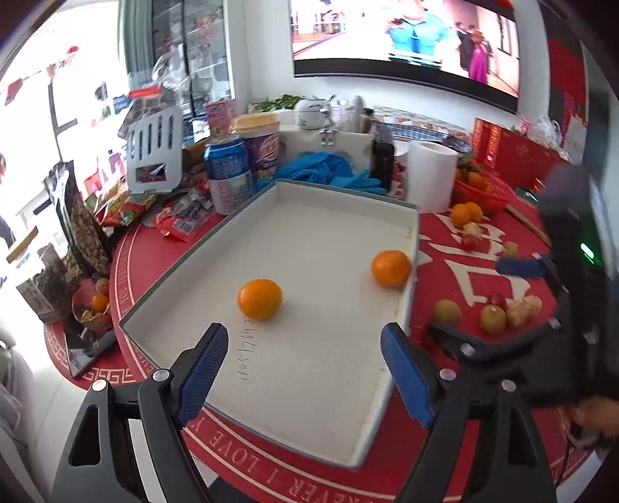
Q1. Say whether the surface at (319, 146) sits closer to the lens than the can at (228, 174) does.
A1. no

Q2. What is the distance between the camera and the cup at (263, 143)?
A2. 31.2 cm

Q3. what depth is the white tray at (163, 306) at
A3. 19.8 cm

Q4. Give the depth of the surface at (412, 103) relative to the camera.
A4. 140.3 cm

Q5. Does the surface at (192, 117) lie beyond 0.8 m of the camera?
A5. yes

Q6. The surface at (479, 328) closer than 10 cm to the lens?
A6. no

